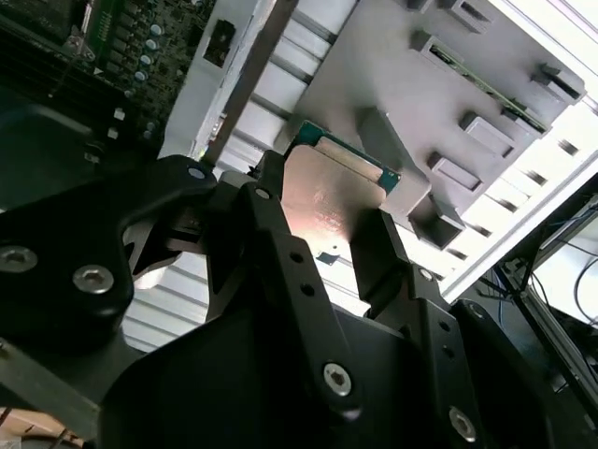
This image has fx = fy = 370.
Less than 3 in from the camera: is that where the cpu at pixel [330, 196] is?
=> No
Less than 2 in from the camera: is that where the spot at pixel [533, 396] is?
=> No
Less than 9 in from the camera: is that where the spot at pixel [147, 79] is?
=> No
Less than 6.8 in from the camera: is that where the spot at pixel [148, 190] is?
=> Yes
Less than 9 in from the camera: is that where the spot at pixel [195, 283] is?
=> No
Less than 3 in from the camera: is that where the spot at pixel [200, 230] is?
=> No
